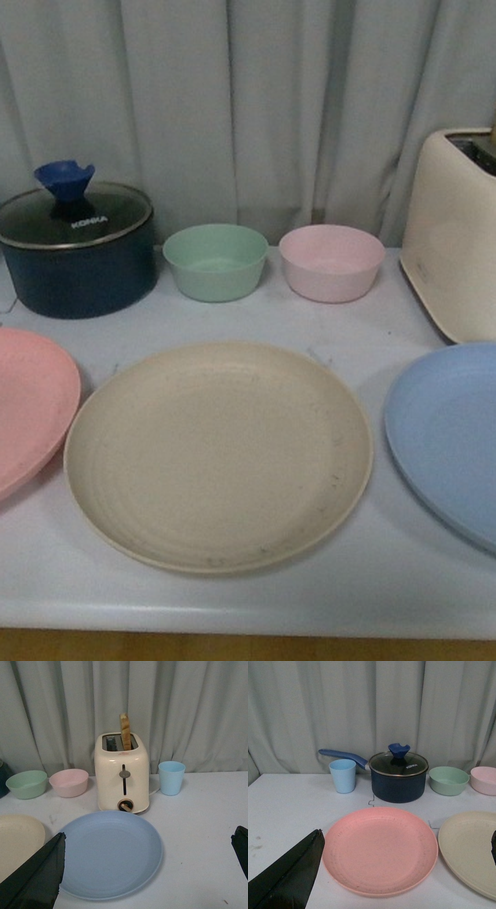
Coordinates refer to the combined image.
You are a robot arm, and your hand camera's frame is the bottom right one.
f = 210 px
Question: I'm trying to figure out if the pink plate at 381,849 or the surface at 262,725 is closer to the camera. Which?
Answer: The pink plate at 381,849

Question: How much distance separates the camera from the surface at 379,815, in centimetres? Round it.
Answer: 50 centimetres

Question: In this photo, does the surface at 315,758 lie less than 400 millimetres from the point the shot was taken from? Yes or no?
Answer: No

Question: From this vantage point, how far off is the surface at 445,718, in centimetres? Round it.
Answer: 58 centimetres

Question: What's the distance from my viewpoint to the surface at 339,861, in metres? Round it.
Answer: 0.40 metres

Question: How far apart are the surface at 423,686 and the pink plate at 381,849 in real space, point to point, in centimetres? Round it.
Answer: 42 centimetres

